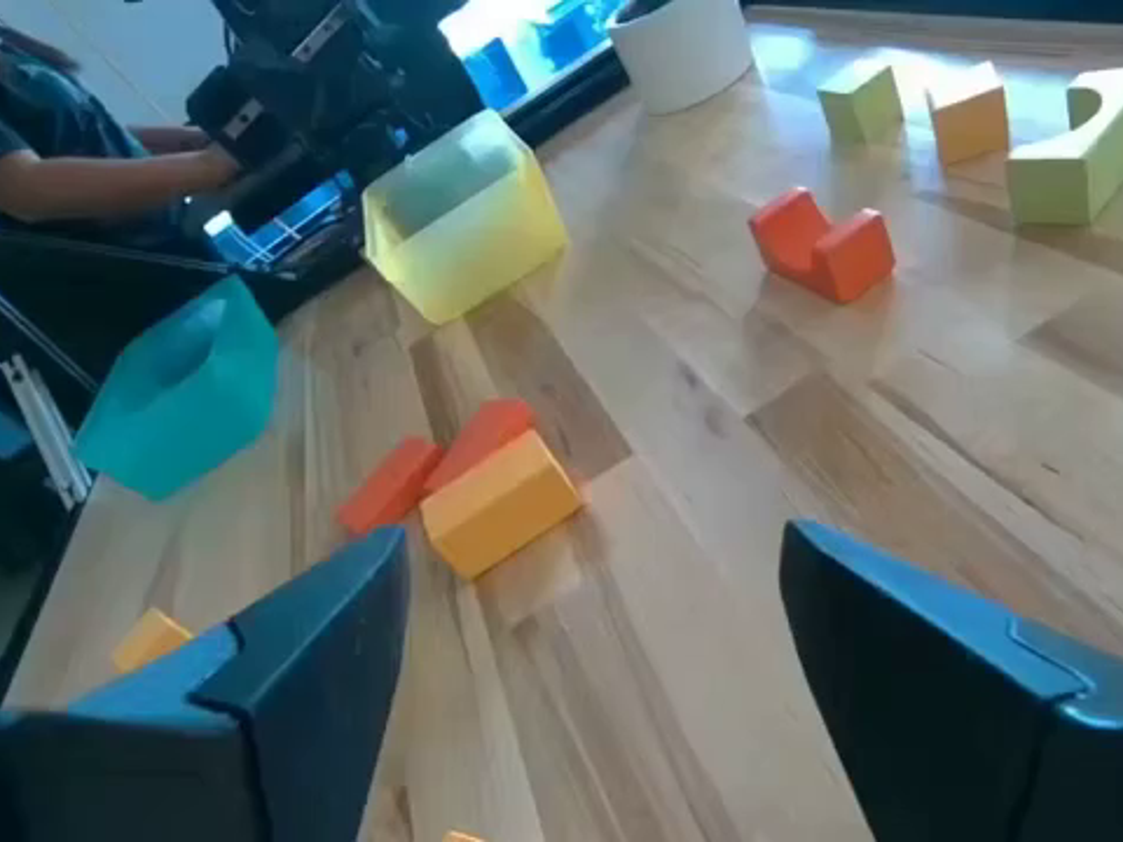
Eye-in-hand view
the orange block near 513,499 len	6.1 cm
the orange block near 513,499 width (real)	4.0 cm
depth to the orange block near 513,499	31.3 cm
viewer distance to the light green oblong block near 1070,167	28.0 cm
